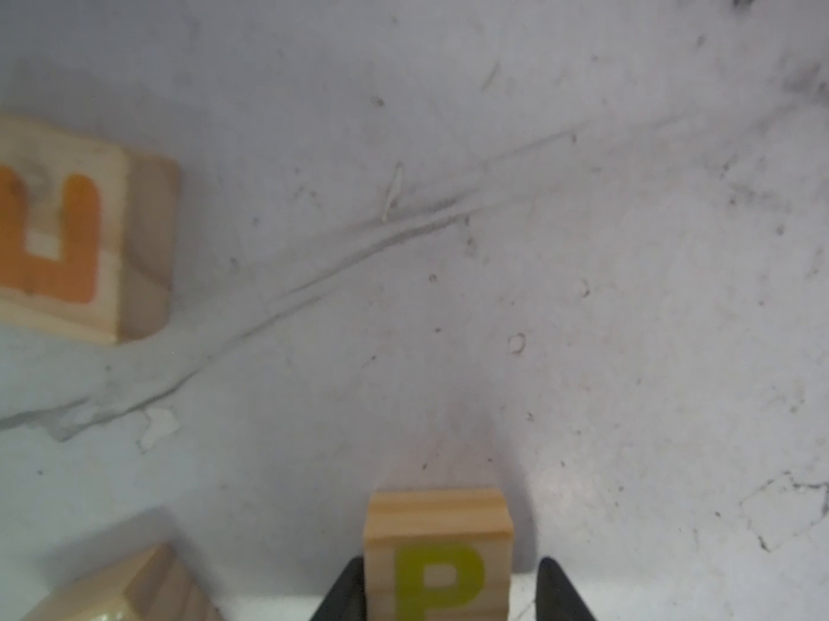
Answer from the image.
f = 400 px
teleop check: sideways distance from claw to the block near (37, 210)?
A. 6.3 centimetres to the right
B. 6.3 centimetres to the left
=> B
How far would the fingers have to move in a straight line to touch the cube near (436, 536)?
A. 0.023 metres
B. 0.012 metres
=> A
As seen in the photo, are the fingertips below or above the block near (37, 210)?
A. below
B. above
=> A
